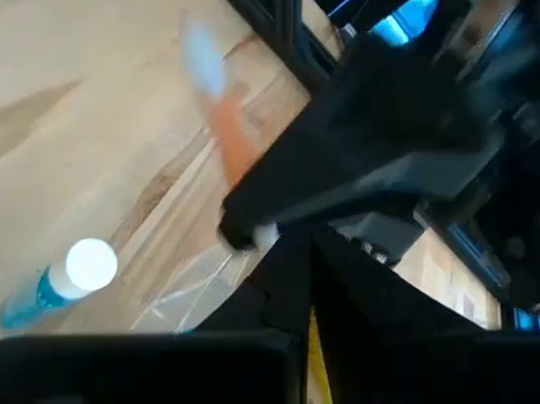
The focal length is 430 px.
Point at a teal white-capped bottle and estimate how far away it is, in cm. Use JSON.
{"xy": [75, 276], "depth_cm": 17.8}
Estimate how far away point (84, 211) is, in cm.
28.5
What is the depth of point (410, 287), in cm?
7.1
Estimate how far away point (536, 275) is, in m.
0.14
